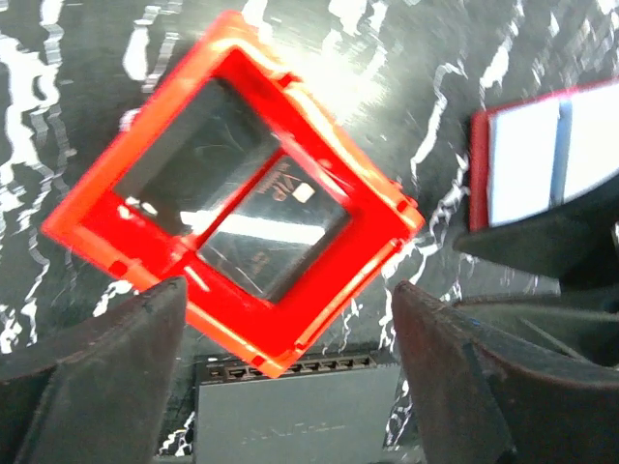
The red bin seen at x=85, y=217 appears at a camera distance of 181 millimeters.
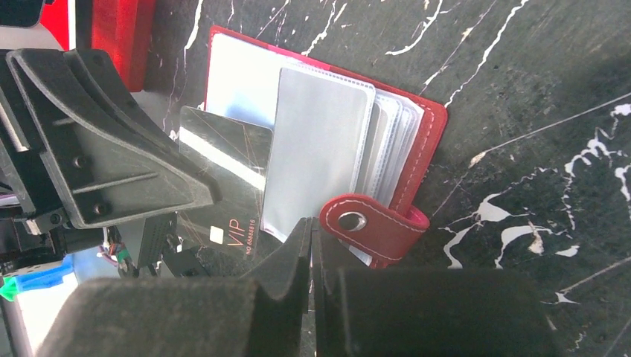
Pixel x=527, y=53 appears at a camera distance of 97 millimeters.
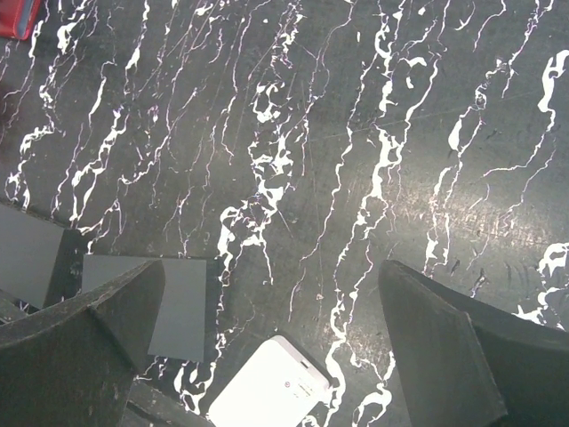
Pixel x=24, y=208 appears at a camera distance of 494 millimeters.
